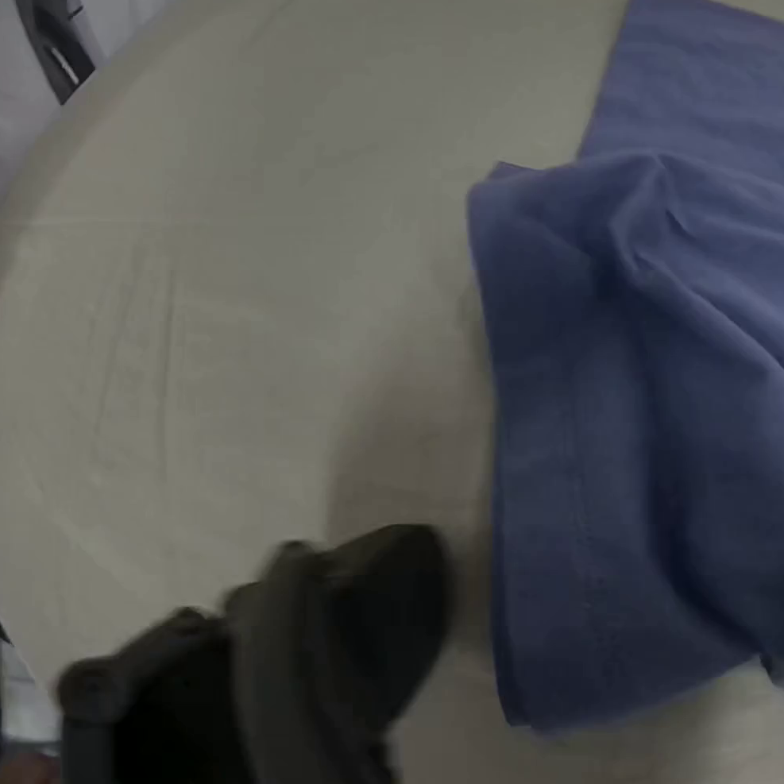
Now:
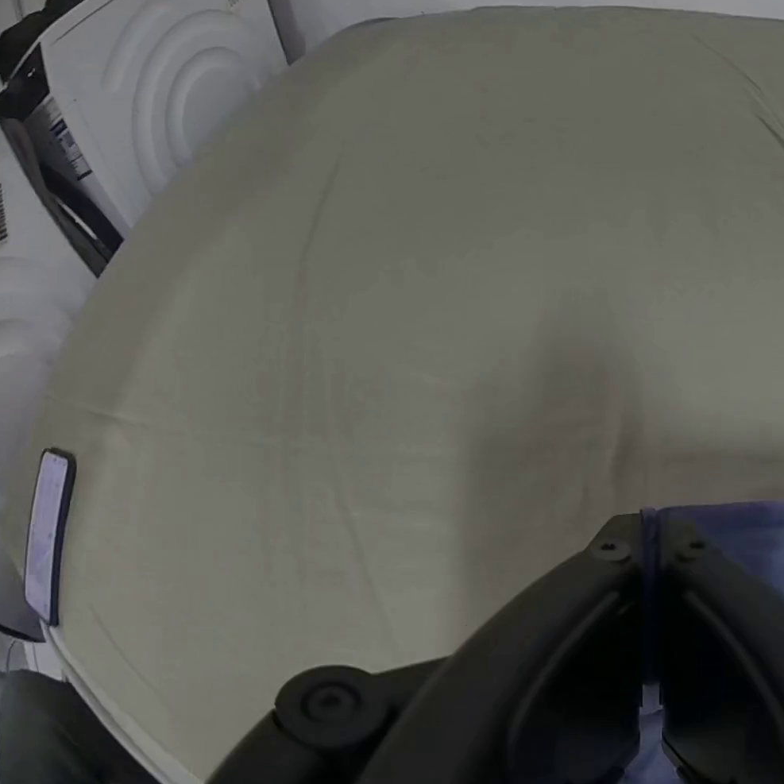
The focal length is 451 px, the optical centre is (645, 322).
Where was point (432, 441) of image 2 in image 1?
[295, 204]
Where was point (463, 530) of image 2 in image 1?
[287, 324]
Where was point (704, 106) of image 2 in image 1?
out of view
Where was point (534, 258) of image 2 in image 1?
[501, 29]
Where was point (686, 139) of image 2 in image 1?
out of view
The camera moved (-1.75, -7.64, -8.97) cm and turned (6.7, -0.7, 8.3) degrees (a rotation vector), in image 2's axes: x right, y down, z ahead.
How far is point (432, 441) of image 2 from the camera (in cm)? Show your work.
In image 1: (295, 204)
Lens distortion: too large to triangulate
Estimated depth ≈ 23.2 cm
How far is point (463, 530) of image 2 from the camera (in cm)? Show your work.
In image 1: (287, 324)
Lens distortion: too large to triangulate
Estimated depth ≈ 20.5 cm
